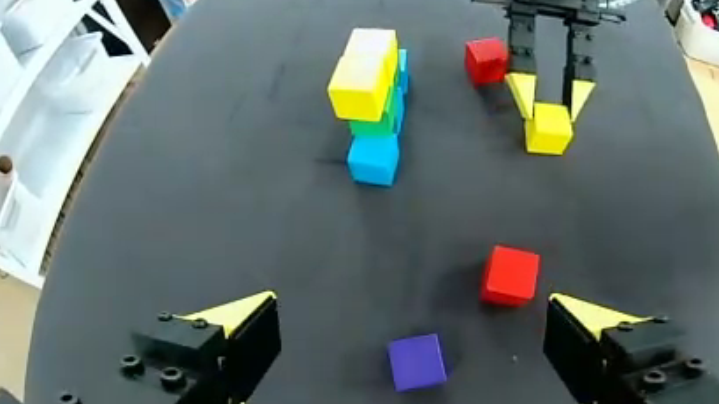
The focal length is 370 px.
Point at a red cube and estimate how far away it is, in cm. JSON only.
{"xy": [486, 60], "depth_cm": 31.3}
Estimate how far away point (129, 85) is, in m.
1.408
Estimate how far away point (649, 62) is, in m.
0.355
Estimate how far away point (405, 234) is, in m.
0.265
